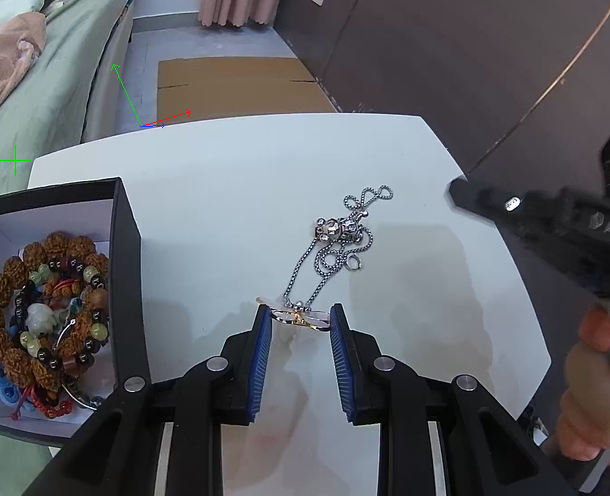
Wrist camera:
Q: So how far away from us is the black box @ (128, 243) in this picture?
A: The black box @ (128, 243) sits 117 mm from the camera.
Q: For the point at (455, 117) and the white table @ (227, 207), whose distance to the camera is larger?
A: From the camera's viewpoint, the farther of the point at (455, 117) and the white table @ (227, 207) is the point at (455, 117).
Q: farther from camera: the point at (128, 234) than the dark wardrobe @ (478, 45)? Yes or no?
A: no
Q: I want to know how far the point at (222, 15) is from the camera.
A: Measured from the camera, the point at (222, 15) is 1028 mm away.
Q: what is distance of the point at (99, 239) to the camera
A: Measured from the camera, the point at (99, 239) is 136 mm away.
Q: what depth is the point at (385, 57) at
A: From where the picture was taken, the point at (385, 57) is about 734 mm away.
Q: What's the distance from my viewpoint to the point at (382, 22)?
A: The point at (382, 22) is at a depth of 677 mm.
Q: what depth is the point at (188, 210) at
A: The depth of the point at (188, 210) is 174 mm.
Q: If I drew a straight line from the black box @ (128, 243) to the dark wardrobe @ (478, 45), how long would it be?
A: A straight line from the black box @ (128, 243) to the dark wardrobe @ (478, 45) would be 806 mm long.
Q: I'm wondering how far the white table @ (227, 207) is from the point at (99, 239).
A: The point at (99, 239) and the white table @ (227, 207) sit about 90 mm from each other.
